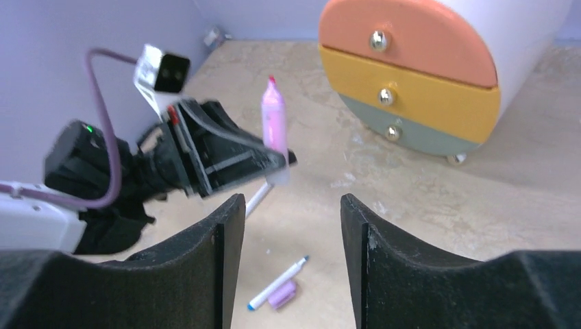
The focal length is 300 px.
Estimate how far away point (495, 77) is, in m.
0.26
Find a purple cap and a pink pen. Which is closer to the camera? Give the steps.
Purple cap: pixel (285, 293), depth ≈ 39.6 cm
Pink pen: pixel (273, 102), depth ≈ 27.4 cm
Compare the depths: 27.4 < 39.6
Closer to the camera: pink pen
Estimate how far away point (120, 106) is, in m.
0.72
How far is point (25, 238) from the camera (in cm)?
28.4
